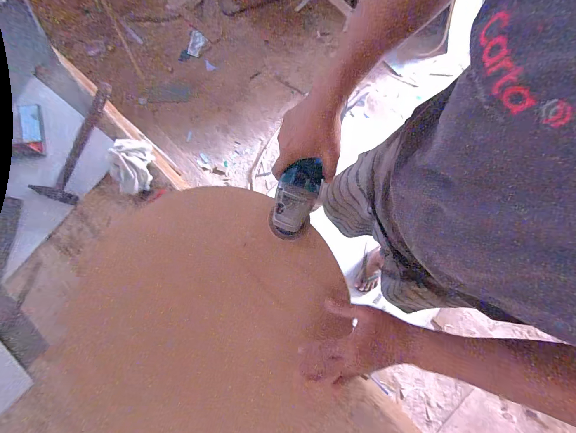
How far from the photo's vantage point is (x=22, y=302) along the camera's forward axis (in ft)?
1.798

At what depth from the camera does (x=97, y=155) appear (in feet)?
1.911

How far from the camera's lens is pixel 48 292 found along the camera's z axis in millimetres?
559

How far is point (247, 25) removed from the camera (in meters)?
1.503

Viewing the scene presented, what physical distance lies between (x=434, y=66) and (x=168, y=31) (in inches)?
57.56

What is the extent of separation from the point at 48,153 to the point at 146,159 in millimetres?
212

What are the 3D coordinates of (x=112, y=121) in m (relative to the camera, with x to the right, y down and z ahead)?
(-0.393, -0.212, 0.599)

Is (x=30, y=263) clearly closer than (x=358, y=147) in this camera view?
Yes

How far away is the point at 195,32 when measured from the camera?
4.904ft

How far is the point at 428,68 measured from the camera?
1449 mm

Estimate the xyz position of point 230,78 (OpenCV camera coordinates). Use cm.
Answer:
(-33.4, -80.4, 156.7)

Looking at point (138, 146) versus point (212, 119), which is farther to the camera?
point (212, 119)

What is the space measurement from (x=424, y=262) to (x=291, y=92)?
1334 mm

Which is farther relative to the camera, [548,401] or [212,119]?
[212,119]

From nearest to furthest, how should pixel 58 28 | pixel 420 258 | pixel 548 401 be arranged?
1. pixel 548 401
2. pixel 420 258
3. pixel 58 28

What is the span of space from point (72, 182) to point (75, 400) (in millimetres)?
434

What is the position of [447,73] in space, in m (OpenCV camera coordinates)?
(0.866, -0.774, 1.453)

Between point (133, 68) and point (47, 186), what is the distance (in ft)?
3.995

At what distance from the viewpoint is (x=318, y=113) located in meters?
0.397

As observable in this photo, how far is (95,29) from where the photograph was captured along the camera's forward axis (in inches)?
52.99

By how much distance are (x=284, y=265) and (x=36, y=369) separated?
530 mm

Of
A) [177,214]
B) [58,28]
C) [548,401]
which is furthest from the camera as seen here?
[58,28]

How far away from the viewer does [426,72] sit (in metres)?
1.455
